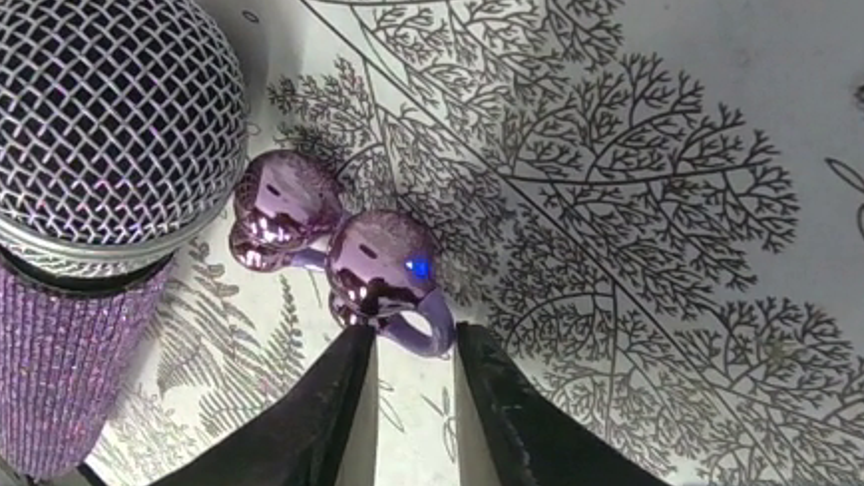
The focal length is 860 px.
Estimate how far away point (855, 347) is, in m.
0.11
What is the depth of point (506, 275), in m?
0.14
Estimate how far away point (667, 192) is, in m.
0.11
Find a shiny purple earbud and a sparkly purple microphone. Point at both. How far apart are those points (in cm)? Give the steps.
Shiny purple earbud: pixel (373, 263), depth ~ 14.4 cm
Sparkly purple microphone: pixel (86, 104), depth ~ 12.6 cm
Gap across the image ~ 4.8 cm
Depth gap = 14.4 - 12.6 = 1.8 cm
Total distance = sqrt(gap across the image**2 + depth gap**2) = sqrt(4.8**2 + 1.8**2) = 5.1 cm
